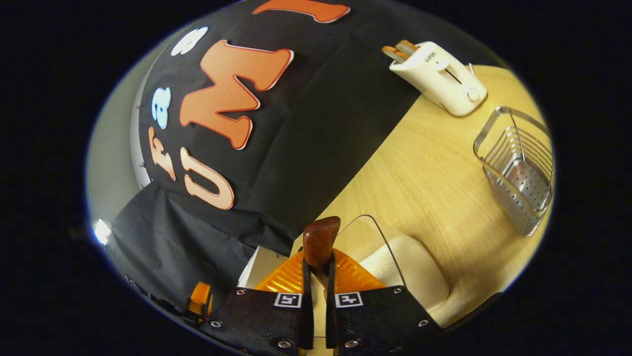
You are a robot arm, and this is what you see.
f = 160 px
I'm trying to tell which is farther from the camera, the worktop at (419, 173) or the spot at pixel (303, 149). spot at pixel (303, 149)
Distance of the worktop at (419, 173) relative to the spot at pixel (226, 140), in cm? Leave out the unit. 55.0
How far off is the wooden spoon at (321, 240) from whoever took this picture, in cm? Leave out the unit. 10.1
